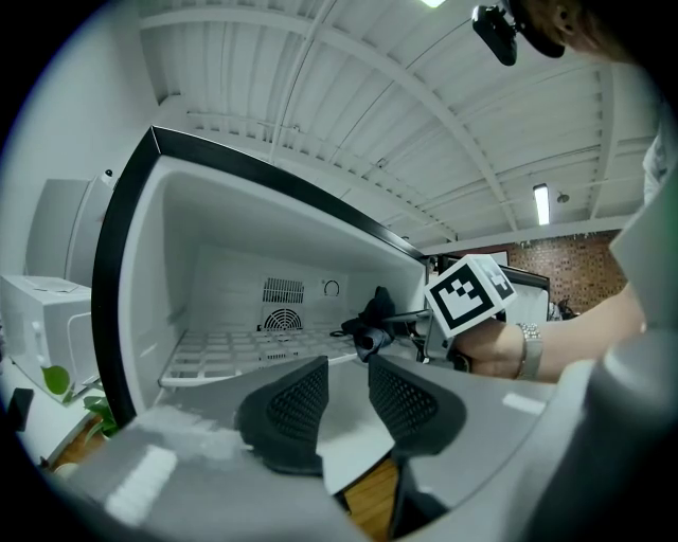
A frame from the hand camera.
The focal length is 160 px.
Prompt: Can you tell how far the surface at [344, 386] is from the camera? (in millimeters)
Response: The depth is 390 millimeters.

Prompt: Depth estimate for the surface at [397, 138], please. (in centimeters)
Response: Depth: 146.2 centimeters.

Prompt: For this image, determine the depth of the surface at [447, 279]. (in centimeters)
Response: That's 15.5 centimeters.

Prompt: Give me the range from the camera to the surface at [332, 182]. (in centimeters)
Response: Its depth is about 247.7 centimeters.

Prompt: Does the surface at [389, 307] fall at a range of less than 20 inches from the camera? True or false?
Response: True

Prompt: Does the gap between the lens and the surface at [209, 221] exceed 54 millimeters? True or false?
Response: True

